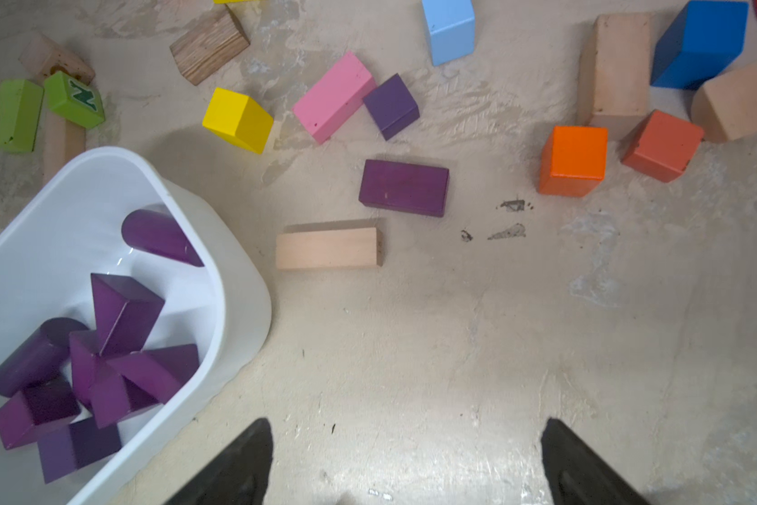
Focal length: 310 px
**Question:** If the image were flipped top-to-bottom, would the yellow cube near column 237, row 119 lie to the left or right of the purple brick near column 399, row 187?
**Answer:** left

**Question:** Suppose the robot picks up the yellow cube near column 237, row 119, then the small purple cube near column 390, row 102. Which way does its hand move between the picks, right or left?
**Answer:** right

